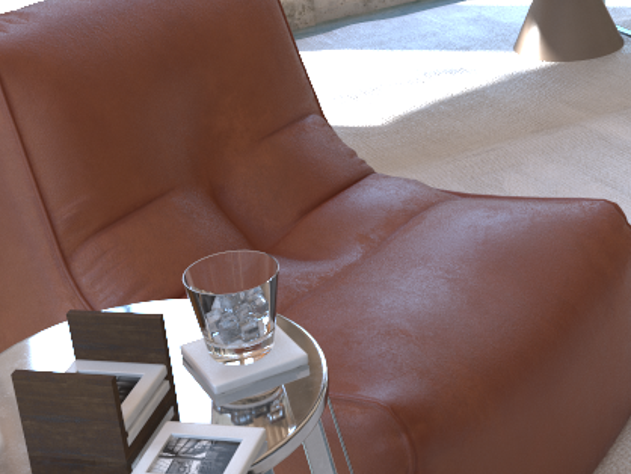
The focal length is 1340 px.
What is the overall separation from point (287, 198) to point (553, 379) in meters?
0.55

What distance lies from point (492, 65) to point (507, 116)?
453 millimetres

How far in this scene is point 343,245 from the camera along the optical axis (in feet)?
6.96

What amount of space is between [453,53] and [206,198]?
6.76ft

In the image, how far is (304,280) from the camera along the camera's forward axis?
2.02 metres

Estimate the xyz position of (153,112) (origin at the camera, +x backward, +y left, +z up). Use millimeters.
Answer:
(-2056, 250, 192)

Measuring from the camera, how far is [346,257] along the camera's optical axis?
209 centimetres

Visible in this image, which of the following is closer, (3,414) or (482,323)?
(3,414)

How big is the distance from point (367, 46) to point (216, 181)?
210 centimetres

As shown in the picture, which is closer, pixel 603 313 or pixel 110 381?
pixel 110 381

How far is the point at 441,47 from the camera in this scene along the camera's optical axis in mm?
4116

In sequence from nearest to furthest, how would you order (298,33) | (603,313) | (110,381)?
(110,381) → (603,313) → (298,33)

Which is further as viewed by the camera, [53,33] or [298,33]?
[298,33]

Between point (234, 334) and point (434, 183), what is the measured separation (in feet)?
6.38

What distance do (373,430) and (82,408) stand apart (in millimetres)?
594

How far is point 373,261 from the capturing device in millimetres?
2057

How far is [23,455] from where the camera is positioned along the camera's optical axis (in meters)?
1.19

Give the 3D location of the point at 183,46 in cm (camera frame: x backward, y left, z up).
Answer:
(-212, 21, 30)

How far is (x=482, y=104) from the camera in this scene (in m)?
3.60

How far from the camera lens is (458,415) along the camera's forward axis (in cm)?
174

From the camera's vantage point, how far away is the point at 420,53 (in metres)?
4.08

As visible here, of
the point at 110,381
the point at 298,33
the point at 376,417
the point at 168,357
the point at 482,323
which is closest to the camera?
the point at 110,381

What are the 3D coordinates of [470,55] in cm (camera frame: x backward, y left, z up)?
(-402, -47, 55)
